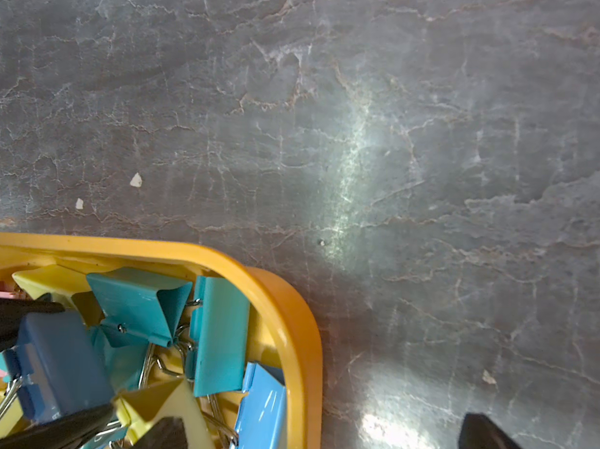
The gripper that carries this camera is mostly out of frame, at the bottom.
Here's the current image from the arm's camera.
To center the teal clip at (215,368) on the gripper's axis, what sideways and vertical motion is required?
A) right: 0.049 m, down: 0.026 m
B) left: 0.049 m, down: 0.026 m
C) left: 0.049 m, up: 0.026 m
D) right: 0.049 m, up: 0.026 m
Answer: B
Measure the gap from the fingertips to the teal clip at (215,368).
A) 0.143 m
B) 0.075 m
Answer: B
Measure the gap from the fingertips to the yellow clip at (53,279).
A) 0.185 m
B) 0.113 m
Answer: A
